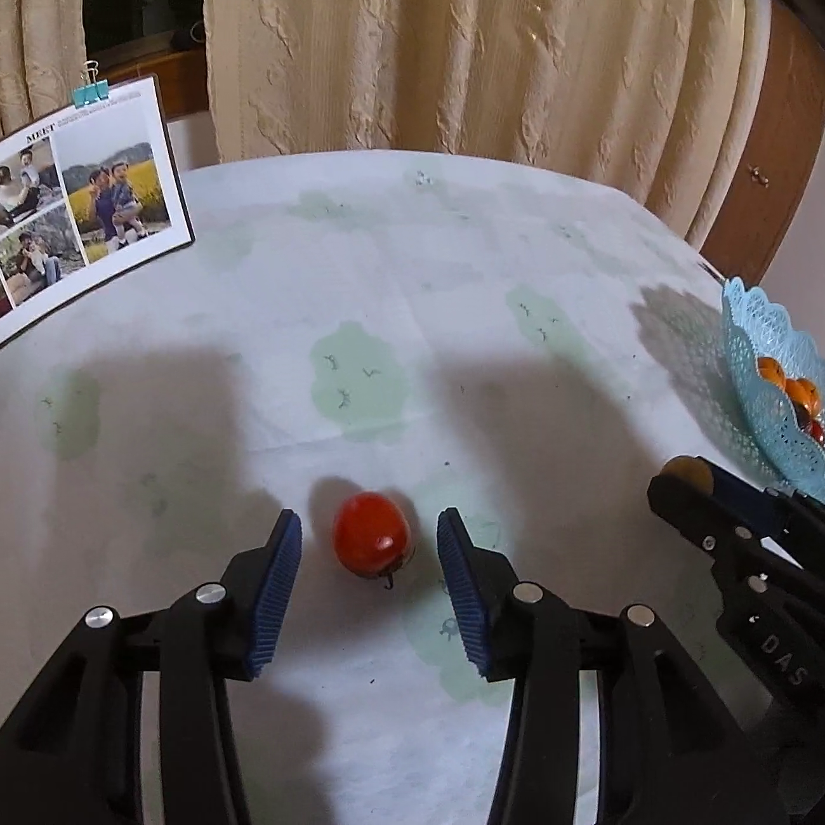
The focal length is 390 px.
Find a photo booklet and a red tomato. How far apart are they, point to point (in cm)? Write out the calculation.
Photo booklet: at (75, 198), depth ~ 17.5 cm
Red tomato: at (371, 528), depth ~ 11.6 cm
Offset in the image plane ~ 27.0 cm
Depth offset = 17.5 - 11.6 = 5.9 cm
Straight-line distance = sqrt(offset in the image plane**2 + depth offset**2) = sqrt(27.0**2 + 5.9**2) = 27.6 cm
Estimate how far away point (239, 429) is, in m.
0.158
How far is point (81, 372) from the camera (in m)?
0.172
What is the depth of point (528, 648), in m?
0.061
